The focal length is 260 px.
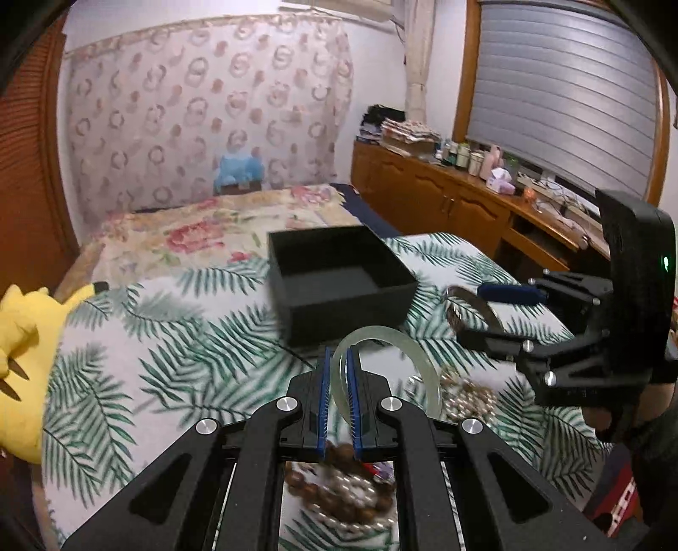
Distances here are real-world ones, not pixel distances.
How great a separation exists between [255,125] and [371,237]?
1881mm

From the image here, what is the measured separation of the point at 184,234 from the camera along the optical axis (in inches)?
37.50

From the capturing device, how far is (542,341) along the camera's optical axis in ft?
0.892

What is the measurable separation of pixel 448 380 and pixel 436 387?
3.83 inches

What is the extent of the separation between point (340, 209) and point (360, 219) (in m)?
0.142

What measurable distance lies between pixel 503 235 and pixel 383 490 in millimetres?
1297

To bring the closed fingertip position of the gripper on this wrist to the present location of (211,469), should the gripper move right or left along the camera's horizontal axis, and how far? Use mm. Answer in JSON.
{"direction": "left", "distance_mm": 32}

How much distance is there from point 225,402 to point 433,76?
2.386m

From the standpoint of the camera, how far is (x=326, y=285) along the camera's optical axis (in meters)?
0.315

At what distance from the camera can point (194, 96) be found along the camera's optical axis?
125.4cm

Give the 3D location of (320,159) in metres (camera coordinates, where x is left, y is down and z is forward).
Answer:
(0.150, -1.075, 1.978)

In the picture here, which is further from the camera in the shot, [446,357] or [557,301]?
[446,357]

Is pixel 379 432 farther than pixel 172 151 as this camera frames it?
No

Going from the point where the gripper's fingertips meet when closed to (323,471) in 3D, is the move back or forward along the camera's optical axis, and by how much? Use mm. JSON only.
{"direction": "forward", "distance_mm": 22}

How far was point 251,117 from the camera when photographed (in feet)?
5.161

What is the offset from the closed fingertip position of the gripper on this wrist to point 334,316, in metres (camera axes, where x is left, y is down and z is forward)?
(0.004, -0.011, 0.095)

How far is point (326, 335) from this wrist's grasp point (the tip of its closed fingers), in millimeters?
112

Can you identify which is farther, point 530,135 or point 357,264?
point 530,135

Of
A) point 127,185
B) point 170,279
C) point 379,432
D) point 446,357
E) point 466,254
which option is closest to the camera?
point 379,432

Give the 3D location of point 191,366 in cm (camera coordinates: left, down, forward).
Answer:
(13.5, 7.2, 20.4)

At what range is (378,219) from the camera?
122.3cm

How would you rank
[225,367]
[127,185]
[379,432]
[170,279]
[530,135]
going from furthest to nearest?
1. [127,185]
2. [530,135]
3. [170,279]
4. [225,367]
5. [379,432]

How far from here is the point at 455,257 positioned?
41.2cm

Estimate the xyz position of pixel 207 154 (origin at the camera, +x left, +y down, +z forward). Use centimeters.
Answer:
(97.9, -100.1, 159.1)

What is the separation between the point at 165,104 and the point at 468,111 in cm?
218.8

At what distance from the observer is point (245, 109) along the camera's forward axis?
1.507 metres

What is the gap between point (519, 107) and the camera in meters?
1.068
